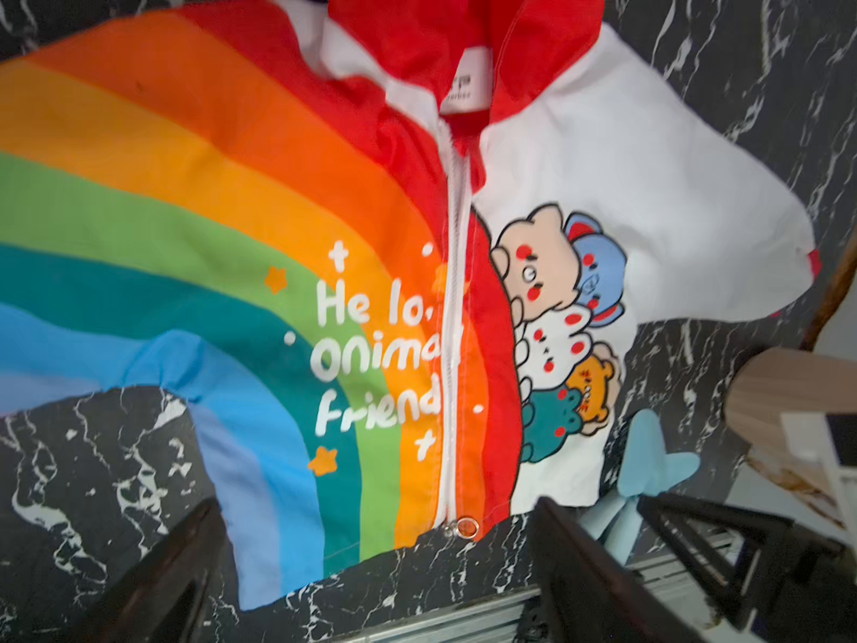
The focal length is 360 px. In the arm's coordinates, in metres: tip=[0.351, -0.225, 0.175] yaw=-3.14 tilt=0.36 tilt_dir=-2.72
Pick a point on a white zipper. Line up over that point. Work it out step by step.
White zipper: at (456, 334)
Going straight down, the gripper lands at: (304, 325)
Offset right in the image ≈ 0.110 m
Offset up in the image ≈ -0.019 m
Image right, in the arm's axes = (cos(yaw), sin(yaw)) = (cos(-3.14), sin(-3.14)) = (-1.000, -0.002)
Image up, in the arm's axes = (-sin(yaw), cos(yaw)) = (0.002, -1.000)
Move = offset right · image right + offset up · image up = 0.110 · (-1.000, -0.002) + (-0.019) · (0.002, -1.000) = (-0.110, 0.019) m
Goal = tip + move = (0.351, -0.225) + (-0.110, 0.019) = (0.241, -0.206) m
Distance to move = √((-0.110)² + 0.019²) = 0.112 m
Lined up before moving (within 0.02 m)? 0.112 ≥ 0.02, so no
